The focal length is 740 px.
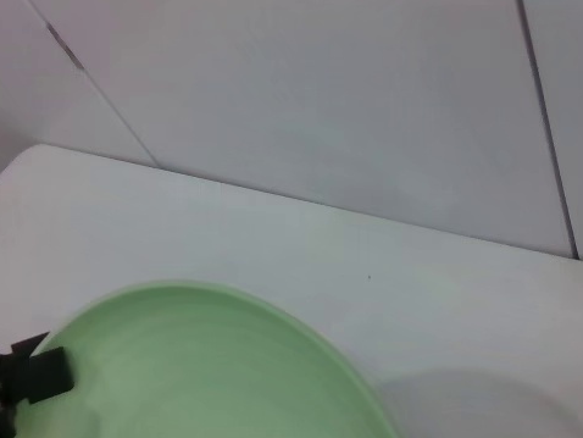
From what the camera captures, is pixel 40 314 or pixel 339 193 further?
pixel 40 314

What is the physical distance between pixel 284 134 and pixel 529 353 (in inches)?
8.83

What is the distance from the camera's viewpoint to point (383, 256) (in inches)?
20.59

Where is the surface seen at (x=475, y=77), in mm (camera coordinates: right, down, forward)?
(94, -72, 379)

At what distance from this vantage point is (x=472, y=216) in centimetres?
48.2

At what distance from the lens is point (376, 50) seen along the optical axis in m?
0.404

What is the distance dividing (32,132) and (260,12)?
0.468 m

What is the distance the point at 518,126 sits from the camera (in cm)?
39.0

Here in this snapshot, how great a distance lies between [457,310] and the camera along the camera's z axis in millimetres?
469

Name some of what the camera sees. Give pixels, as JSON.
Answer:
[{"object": "plate", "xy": [209, 427]}]

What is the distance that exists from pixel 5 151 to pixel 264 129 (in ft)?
1.641

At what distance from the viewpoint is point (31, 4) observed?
0.586 meters

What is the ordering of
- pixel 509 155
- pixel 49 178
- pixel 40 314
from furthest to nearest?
pixel 49 178 → pixel 40 314 → pixel 509 155

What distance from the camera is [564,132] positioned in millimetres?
375

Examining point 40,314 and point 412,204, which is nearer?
point 412,204

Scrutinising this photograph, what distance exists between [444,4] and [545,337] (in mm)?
205

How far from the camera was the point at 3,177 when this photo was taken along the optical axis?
823 mm

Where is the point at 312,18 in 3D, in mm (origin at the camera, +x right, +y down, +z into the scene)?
(12, -110, 413)
